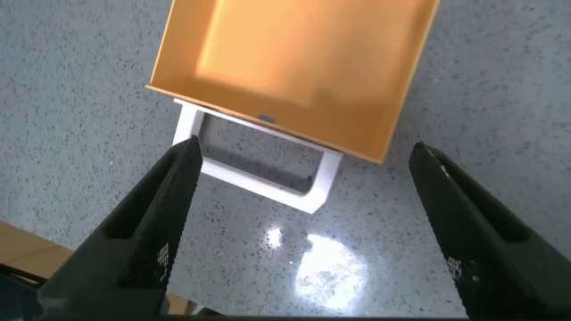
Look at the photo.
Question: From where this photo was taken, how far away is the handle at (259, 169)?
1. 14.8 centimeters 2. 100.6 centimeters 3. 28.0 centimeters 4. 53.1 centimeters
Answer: 3.

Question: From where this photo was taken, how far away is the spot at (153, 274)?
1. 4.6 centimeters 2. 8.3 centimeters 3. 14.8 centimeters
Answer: 2.

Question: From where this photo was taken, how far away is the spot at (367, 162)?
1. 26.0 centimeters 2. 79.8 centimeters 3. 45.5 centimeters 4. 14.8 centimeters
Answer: 1.

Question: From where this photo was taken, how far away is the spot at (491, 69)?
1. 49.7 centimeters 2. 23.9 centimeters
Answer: 2.

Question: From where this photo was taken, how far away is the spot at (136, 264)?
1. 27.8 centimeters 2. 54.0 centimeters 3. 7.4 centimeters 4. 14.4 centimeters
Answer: 3.

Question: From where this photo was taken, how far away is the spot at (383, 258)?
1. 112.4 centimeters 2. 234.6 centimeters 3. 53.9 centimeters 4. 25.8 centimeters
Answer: 4.

